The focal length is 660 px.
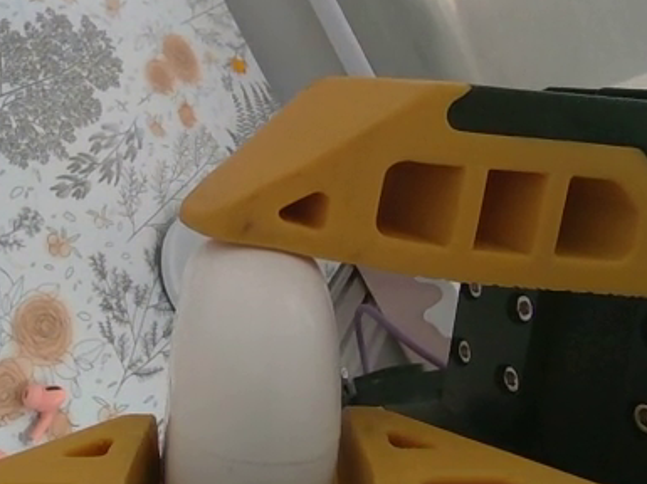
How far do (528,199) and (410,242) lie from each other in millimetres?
16

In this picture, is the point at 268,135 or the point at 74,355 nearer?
the point at 268,135

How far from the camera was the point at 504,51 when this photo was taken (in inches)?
27.70

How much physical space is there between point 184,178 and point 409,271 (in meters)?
0.44

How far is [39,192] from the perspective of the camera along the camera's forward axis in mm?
383

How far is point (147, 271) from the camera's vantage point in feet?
1.46

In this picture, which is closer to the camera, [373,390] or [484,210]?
[484,210]

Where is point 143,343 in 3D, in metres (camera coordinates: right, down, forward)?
(-0.117, 0.066, 0.423)

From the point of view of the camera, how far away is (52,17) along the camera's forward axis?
0.43 meters

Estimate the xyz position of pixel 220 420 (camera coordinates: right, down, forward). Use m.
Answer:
(-0.012, 0.021, 0.078)

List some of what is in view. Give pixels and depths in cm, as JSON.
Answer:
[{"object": "white case", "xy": [252, 348], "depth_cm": 7.9}]

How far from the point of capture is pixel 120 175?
446 millimetres

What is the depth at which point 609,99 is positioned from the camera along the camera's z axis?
8.7cm

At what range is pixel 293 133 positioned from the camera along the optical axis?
91 millimetres

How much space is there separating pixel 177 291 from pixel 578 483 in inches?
15.41

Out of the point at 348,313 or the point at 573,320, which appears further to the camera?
the point at 348,313

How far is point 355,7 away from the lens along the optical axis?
723mm
